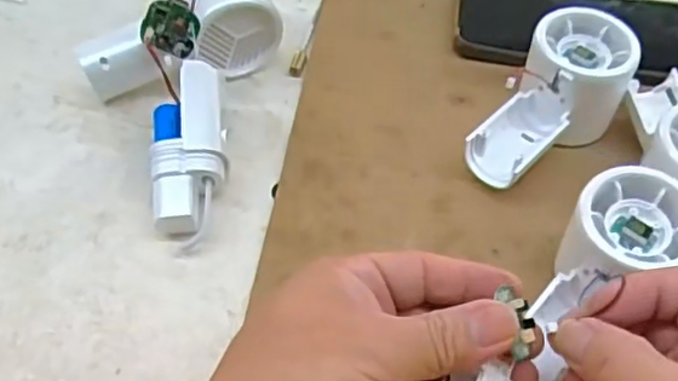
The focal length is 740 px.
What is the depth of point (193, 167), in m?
0.37
